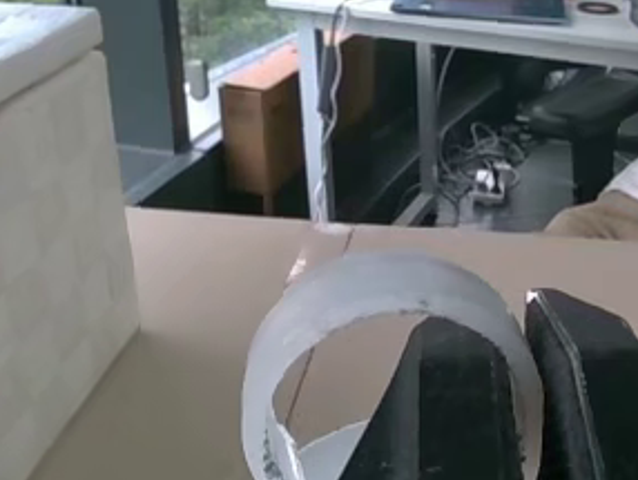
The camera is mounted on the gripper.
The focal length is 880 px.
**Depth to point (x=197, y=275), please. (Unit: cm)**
53.4cm

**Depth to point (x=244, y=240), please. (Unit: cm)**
57.1cm

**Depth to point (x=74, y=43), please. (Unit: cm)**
39.8cm

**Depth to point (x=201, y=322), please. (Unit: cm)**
48.9cm

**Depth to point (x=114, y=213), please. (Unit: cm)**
44.4cm

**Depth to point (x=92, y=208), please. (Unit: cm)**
42.0cm

